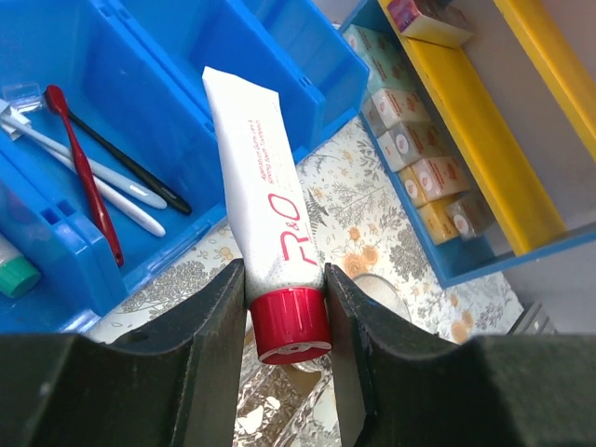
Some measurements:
quick q: point <17, 94> under 0.1 meters from the cam? Format: JSON
Answer: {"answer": false}
Which has the larger depth value, point <411, 232> or point <137, 69>? Format: JSON
Answer: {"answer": "point <411, 232>"}
Which is the more distant of point <480, 44> and point <266, 398>? Format: JSON
Answer: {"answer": "point <480, 44>"}
